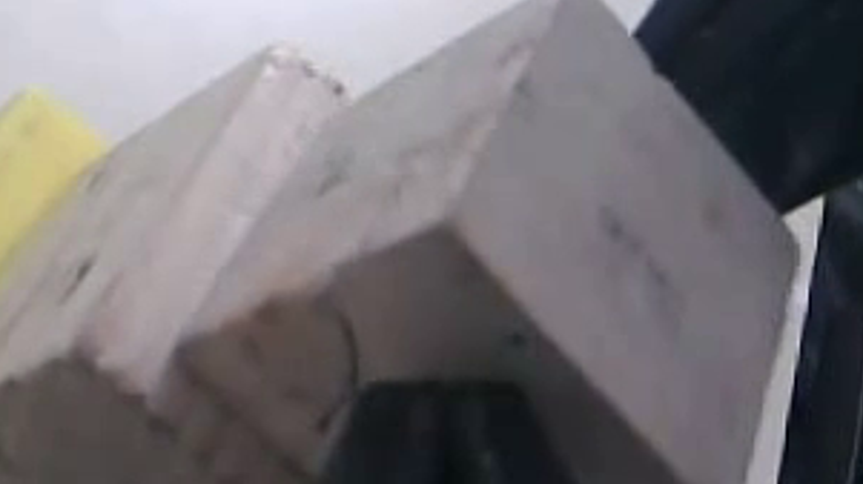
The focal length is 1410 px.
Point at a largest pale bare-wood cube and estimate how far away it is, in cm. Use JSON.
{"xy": [517, 216], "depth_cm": 11.8}
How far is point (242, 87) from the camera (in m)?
0.163
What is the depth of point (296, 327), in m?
0.126
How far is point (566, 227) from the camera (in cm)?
12.2
